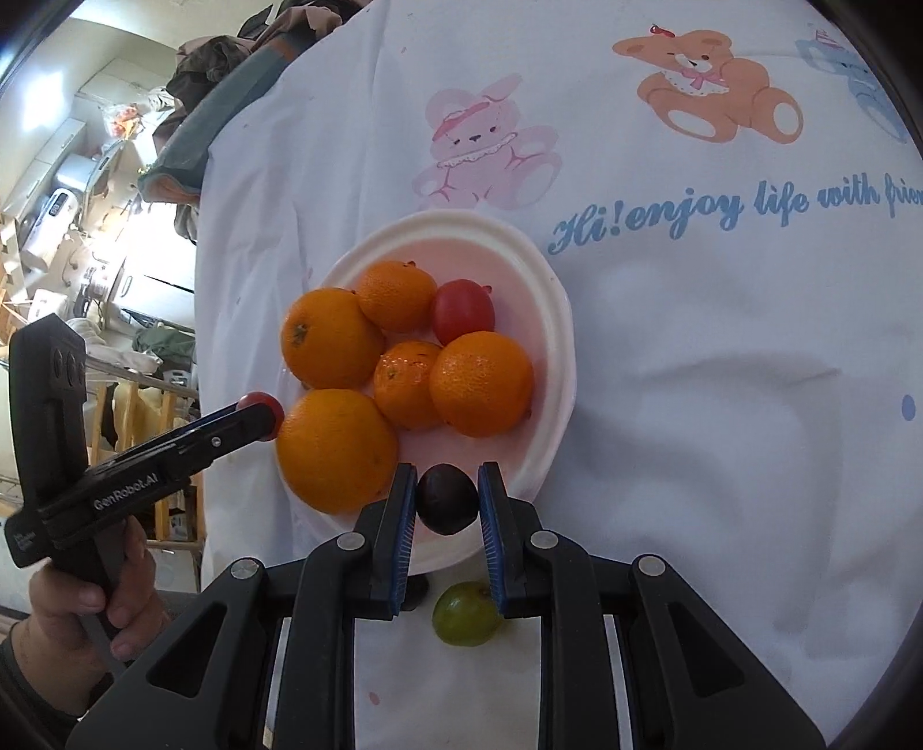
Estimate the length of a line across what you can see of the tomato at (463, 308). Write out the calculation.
Physical size ~ 3.0 cm
Edges: (432, 318), (491, 300)
Size in pixels = sqrt((491 - 432)**2 + (318 - 300)**2) = 62 px
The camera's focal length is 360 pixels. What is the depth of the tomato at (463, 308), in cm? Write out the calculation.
Depth = focal length * physical size / size in pixels = 360 * 3.0 / 62 = 17.4 cm
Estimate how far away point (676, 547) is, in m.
0.100
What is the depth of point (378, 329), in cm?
19.7
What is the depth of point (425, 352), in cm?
16.5
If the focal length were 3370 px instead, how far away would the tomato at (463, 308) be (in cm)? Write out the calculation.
Depth = focal length * physical size / size in pixels = 3370 * 3.0 / 62 = 163.1 cm
